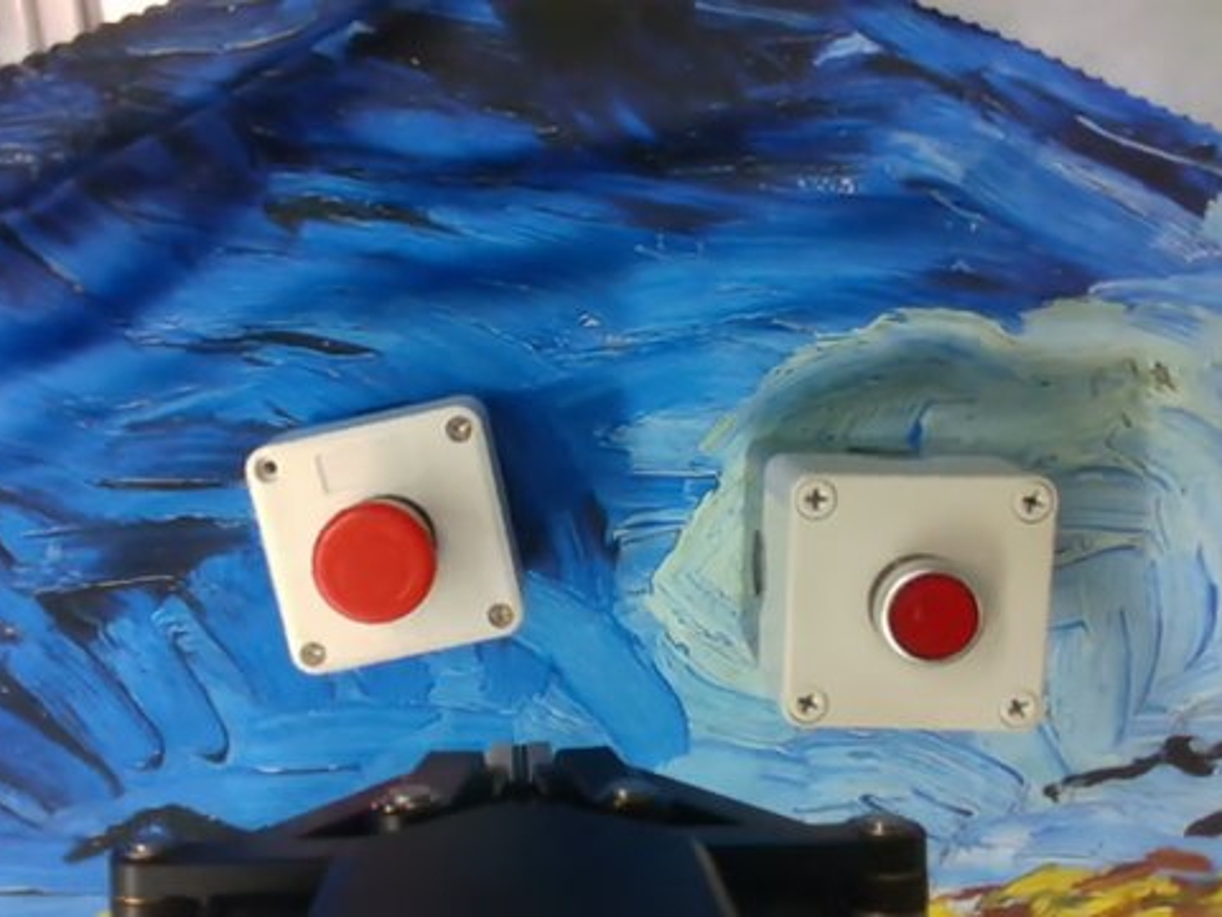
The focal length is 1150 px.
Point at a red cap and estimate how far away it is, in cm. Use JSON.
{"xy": [375, 543], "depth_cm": 31.6}
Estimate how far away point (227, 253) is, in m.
0.40
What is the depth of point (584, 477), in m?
0.41
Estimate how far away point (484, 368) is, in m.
0.40
